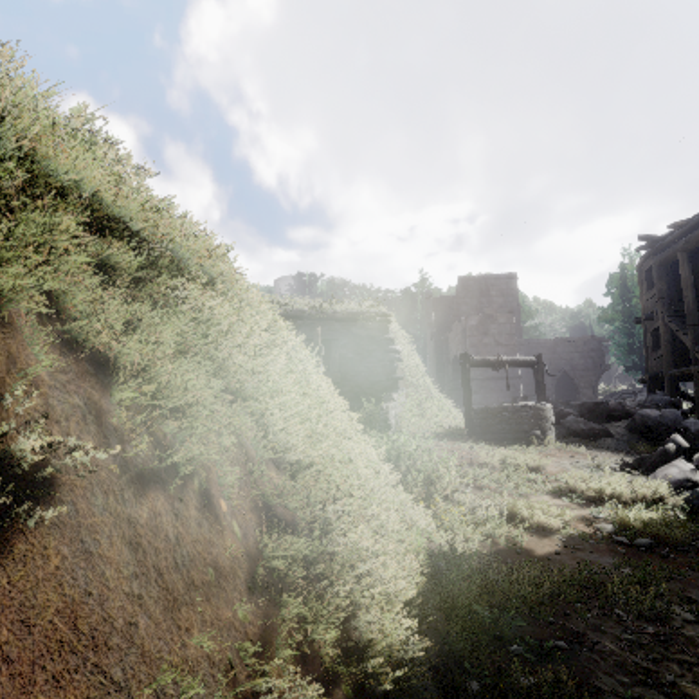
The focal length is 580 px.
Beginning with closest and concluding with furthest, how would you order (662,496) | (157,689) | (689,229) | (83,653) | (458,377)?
(83,653) → (157,689) → (662,496) → (689,229) → (458,377)

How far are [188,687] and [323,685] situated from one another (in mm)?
736

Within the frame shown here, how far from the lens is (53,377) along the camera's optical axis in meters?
2.03

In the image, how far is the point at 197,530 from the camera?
2.37 metres

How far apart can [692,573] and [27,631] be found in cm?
596

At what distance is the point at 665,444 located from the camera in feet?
35.9

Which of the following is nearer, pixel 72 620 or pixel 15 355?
pixel 72 620

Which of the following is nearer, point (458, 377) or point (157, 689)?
point (157, 689)

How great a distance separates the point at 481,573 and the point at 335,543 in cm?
261

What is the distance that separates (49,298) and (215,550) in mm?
1182

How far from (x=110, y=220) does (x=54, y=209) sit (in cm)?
54

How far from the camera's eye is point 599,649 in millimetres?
4140

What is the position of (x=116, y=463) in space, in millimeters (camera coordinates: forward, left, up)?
(2116, 826, -404)

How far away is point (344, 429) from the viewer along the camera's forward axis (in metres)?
5.70

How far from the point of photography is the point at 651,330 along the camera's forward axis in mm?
25855

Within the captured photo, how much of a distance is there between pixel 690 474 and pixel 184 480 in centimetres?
865

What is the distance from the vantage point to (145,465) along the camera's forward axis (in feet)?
7.38

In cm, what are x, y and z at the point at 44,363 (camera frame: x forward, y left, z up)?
(186, 95, -4)

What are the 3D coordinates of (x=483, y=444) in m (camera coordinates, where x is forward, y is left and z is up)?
(11.46, -2.70, -1.87)

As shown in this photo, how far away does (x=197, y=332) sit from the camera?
2829mm

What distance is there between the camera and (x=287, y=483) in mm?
2944

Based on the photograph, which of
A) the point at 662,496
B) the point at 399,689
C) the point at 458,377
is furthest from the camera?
the point at 458,377

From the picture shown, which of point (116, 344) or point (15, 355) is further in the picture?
point (116, 344)
